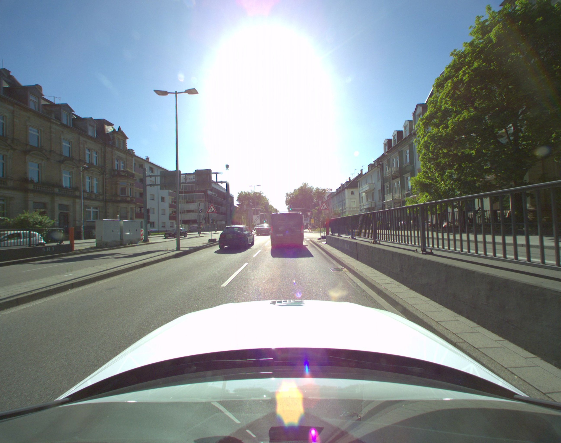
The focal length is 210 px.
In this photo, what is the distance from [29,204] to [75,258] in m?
19.1

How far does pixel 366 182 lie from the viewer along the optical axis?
45.0 m

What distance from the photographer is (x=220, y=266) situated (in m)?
7.47

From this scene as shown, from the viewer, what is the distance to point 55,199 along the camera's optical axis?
24468 mm

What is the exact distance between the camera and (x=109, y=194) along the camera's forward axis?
32.1 m

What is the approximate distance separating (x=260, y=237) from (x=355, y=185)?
46.7 m

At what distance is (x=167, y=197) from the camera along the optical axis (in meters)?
47.6

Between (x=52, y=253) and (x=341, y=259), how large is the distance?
1683cm

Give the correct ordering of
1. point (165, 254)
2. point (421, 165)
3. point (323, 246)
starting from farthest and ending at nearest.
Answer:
point (421, 165)
point (323, 246)
point (165, 254)

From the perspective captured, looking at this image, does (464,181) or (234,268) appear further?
(464,181)

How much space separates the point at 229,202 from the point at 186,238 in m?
11.5

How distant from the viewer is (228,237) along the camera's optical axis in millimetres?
11831

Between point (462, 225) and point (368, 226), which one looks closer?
point (462, 225)

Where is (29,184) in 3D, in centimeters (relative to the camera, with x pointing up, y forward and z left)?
(372, 2212, 2683)

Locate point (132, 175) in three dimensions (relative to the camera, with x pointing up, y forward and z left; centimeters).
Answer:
(736, 3461, 2505)

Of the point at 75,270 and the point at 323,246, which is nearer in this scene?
the point at 75,270

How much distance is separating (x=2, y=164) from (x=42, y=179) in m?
3.21

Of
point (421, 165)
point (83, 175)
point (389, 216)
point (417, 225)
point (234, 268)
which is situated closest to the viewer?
point (417, 225)

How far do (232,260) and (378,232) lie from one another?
18.4 ft

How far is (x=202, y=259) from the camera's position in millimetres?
8911

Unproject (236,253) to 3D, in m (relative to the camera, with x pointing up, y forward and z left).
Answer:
(-1.67, 10.64, 2.41)

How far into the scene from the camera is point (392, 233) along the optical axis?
549 cm

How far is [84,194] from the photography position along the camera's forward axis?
2839 centimetres
